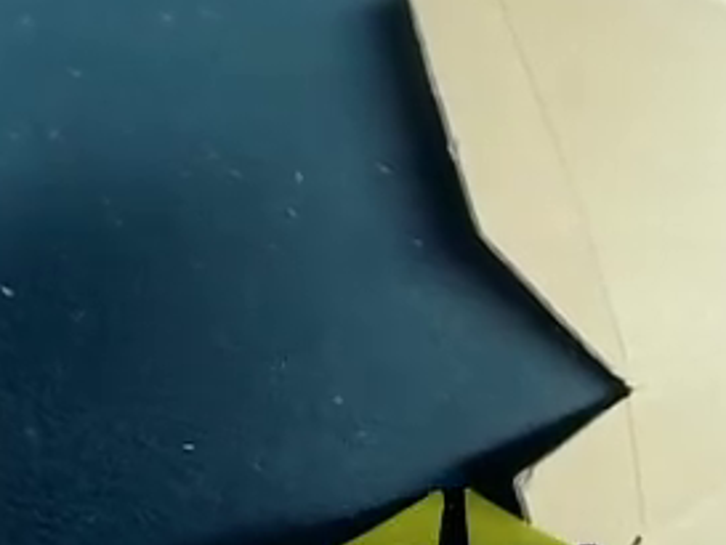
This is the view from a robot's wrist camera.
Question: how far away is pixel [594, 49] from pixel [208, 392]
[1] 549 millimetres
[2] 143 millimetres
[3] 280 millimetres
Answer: [2] 143 millimetres

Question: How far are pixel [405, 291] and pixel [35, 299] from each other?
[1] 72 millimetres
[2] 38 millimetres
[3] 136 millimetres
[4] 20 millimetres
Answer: [1] 72 millimetres

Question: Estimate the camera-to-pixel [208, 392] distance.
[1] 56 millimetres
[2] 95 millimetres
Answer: [2] 95 millimetres

